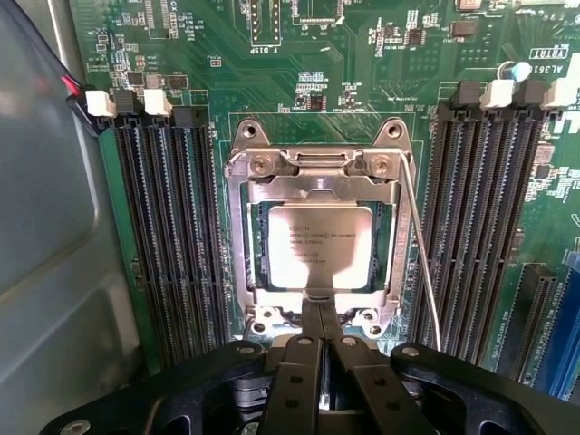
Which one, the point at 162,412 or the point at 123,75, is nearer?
the point at 162,412

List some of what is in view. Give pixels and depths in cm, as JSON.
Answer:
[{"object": "thin lever", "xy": [424, 262], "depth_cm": 15.5}, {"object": "cpu", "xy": [311, 247], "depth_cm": 15.1}]

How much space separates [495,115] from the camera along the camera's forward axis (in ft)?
0.39

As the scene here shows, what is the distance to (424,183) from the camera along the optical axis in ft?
0.47

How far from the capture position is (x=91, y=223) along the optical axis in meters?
0.15

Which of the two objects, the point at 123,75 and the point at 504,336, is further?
the point at 504,336

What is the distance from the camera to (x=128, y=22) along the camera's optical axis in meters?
0.13

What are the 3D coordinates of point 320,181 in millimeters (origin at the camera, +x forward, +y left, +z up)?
(141, -12, 16)

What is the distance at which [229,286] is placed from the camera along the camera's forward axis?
0.555ft

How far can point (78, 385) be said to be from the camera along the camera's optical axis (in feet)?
0.47

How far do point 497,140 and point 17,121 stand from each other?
165mm

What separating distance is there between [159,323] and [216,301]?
33 mm

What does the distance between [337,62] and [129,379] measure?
0.18m

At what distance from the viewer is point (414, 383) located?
97 mm

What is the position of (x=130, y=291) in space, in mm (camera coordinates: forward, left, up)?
(174, 78, -34)

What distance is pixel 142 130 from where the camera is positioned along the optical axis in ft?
0.46

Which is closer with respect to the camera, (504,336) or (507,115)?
(507,115)

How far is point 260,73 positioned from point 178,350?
0.462 feet
